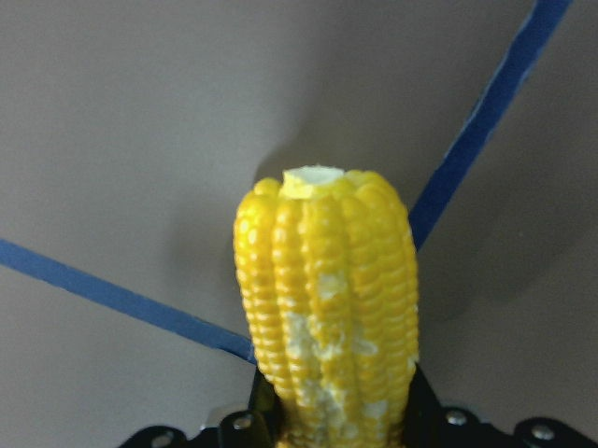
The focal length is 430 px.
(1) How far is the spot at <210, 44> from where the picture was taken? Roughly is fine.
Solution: Its depth is about 13 cm.
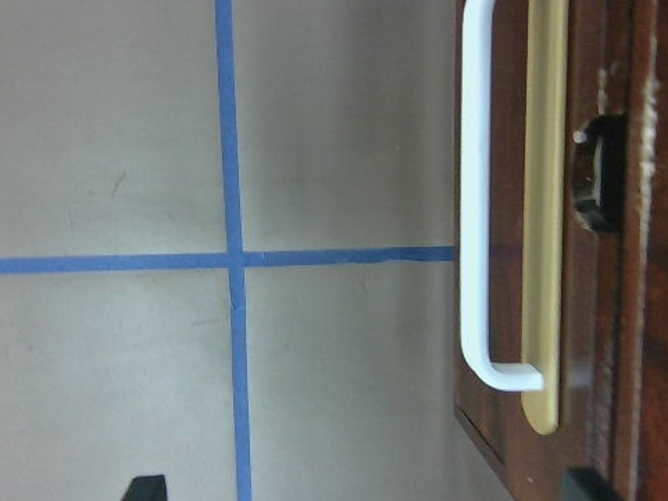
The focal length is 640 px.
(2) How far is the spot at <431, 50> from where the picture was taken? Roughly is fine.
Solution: Its depth is about 41 cm.
